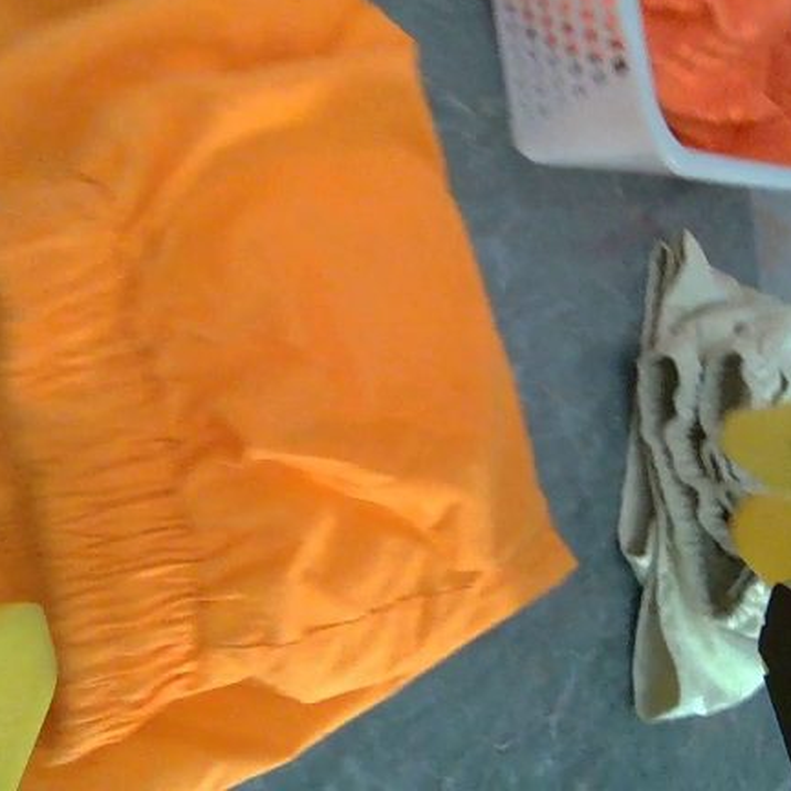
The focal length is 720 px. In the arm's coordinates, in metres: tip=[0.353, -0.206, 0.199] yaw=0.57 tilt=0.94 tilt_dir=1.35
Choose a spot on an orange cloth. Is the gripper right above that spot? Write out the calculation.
Orange cloth: pixel (193, 405)
Where the gripper would land: (55, 542)
Gap right in the picture ≈ 0.035 m
Gap up in the picture ≈ 0.038 m
Picture right, in the arm's axes = (cos(yaw), sin(yaw)) = (cos(0.57), sin(0.57)) = (0.842, 0.540)
Picture up, in the arm's axes = (-sin(yaw), cos(yaw)) = (-0.540, 0.842)
Move = gap right × picture right + gap up × picture up = 0.035 × (0.842, 0.540) + 0.038 × (-0.540, 0.842) = (0.009, 0.051) m
Target = tip + move = (0.353, -0.206) + (0.009, 0.051) = (0.362, -0.155) m
Distance to move = √(0.009² + 0.051²) = 0.052 m
Lined up (within 0.02 m)? 0.052 ≥ 0.02, so no
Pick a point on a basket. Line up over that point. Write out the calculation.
Basket: pixel (583, 105)
Where the gripper would land: (55, 542)
Gap right in the picture ≈ 0.230 m
Gap up in the picture ≈ 0.195 m
Picture right, in the arm's axes = (cos(yaw), sin(yaw)) = (cos(0.57), sin(0.57)) = (0.842, 0.540)
Picture up, in the arm's axes = (-sin(yaw), cos(yaw)) = (-0.540, 0.842)
Move = gap right × picture right + gap up × picture up = 0.230 × (0.842, 0.540) + 0.195 × (-0.540, 0.842) = (0.088, 0.288) m
Target = tip + move = (0.353, -0.206) + (0.088, 0.288) = (0.441, 0.082) m
Distance to move = √(0.088² + 0.288²) = 0.301 m
Lined up before moving (within 0.02 m)? 0.301 ≥ 0.02, so no
